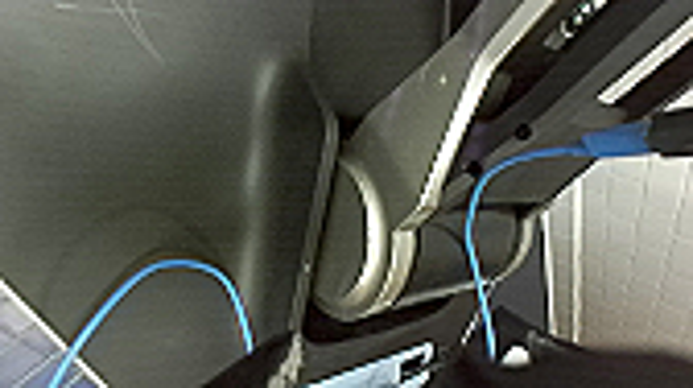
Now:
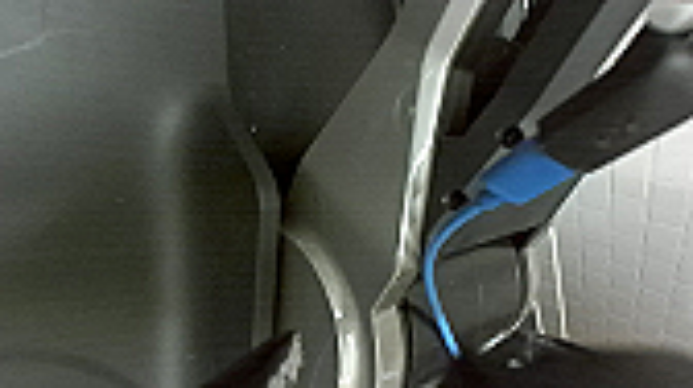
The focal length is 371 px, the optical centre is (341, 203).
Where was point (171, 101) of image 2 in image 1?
[270, 58]
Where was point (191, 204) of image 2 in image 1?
[275, 134]
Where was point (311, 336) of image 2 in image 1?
[349, 232]
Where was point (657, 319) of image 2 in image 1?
[673, 340]
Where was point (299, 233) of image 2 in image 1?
[350, 160]
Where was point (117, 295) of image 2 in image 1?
[219, 190]
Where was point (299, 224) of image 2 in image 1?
[352, 156]
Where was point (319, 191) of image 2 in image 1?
[368, 135]
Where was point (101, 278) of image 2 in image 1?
[210, 176]
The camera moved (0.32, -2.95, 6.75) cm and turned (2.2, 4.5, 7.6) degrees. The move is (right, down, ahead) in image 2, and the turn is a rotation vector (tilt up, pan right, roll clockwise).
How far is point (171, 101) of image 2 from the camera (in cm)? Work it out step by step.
In image 1: (270, 58)
Lens distortion: small
Corrected for the turn = (270, 58) rotated by (-2.2, -4.5, -7.6) degrees = (223, 84)
Parallax in x = 223 - 171 = 52 px
Pixels from centre = 223 - 341 = -118 px
Depth = (focal length × move right - pixels from centre × move ahead) / parallax = (371 × 0.32 - (-118) × 6.75) / 52 = (118.72 - (-796.5)) / 52 = 915.22 / 52 = 17.6 cm
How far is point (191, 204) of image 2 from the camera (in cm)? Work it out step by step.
In image 1: (275, 134)
Lens distortion: small
Corrected for the turn = (275, 134) rotated by (-2.2, -4.5, -7.6) degrees = (237, 159)
Parallax in x = 237 - 191 = 46 px
Pixels from centre = 237 - 341 = -104 px
Depth = (focal length × move right - pixels from centre × move ahead) / parallax = (371 × 0.32 - (-104) × 6.75) / 46 = (118.72 - (-702)) / 46 = 820.72 / 46 = 17.8 cm
